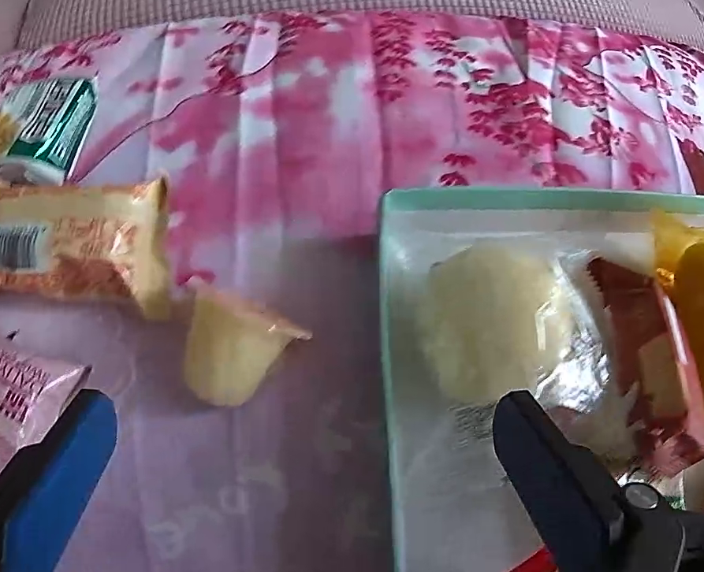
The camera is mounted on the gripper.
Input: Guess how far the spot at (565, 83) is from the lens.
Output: ~26.4 centimeters
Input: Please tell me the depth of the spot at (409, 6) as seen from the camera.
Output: ~29.5 centimeters
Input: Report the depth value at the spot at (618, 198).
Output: ~19.9 centimeters
